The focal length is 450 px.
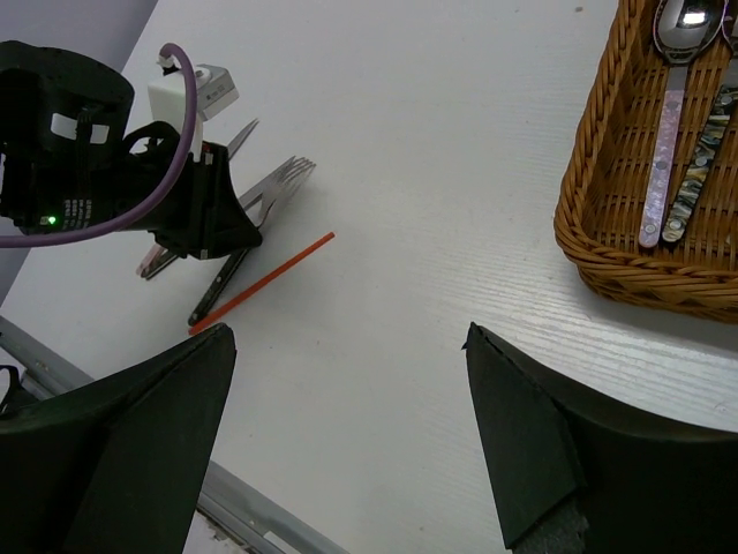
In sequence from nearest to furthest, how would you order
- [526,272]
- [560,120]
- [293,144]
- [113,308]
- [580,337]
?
[580,337]
[526,272]
[560,120]
[293,144]
[113,308]

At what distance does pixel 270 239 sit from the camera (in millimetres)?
466

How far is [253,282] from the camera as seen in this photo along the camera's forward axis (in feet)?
1.50

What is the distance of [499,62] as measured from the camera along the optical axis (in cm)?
40.6

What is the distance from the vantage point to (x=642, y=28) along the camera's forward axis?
0.31 m

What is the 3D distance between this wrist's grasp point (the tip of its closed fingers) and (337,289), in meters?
0.26

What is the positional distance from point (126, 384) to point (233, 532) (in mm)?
346

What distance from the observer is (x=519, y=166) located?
36.5 centimetres

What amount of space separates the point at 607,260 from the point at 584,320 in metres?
0.07

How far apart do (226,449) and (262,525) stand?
0.246ft

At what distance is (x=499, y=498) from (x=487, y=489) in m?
0.21

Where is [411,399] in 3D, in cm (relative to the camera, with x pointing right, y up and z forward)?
(3.2, -8.8, 34.4)

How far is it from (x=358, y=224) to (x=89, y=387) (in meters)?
0.34

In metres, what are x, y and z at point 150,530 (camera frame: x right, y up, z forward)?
(-0.045, -0.050, 0.092)

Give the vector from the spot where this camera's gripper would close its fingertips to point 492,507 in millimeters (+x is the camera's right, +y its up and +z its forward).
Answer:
(88, -130, 146)

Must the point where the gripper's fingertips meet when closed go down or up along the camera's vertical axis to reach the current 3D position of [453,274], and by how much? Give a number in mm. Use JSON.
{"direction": "up", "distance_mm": 24}

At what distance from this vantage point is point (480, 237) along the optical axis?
0.36 meters

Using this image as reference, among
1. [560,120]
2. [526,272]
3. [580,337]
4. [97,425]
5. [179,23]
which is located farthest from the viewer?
[179,23]

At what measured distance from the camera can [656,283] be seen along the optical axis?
0.24 meters

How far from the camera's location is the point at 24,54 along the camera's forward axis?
252mm

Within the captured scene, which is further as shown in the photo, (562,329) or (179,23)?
(179,23)

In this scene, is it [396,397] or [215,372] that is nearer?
[215,372]

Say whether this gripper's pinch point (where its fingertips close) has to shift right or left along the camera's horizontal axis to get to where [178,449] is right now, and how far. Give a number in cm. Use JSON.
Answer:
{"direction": "left", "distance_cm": 3.8}

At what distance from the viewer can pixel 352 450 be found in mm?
352

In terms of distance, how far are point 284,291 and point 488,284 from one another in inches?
7.65

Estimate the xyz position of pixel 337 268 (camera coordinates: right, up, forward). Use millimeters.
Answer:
(-29, 14, 415)

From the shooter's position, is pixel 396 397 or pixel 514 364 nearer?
pixel 514 364
